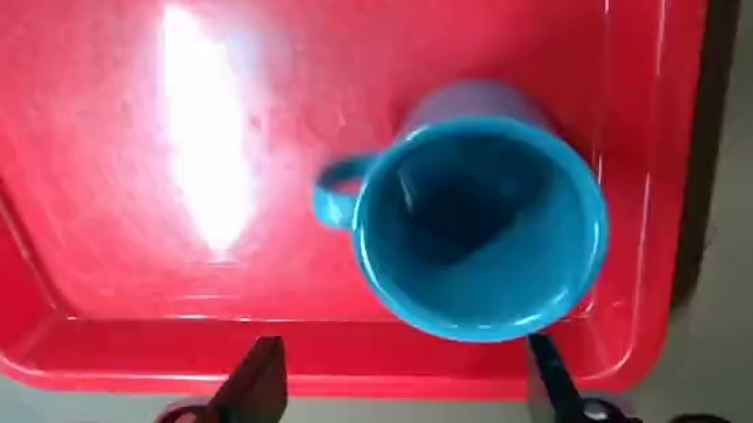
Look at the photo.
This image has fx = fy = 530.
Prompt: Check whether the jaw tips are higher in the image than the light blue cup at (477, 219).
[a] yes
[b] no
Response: [b] no

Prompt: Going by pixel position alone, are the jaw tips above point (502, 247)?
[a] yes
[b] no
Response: [b] no

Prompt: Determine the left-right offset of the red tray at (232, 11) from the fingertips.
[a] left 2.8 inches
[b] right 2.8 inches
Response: [a] left 2.8 inches

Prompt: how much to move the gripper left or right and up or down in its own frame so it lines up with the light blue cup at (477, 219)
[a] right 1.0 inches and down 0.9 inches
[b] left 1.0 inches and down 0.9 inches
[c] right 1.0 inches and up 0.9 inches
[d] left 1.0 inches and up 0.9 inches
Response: [c] right 1.0 inches and up 0.9 inches

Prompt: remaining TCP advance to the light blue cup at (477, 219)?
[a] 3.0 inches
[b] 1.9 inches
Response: [a] 3.0 inches

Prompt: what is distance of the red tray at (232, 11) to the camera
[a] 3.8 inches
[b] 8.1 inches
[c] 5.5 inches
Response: [b] 8.1 inches

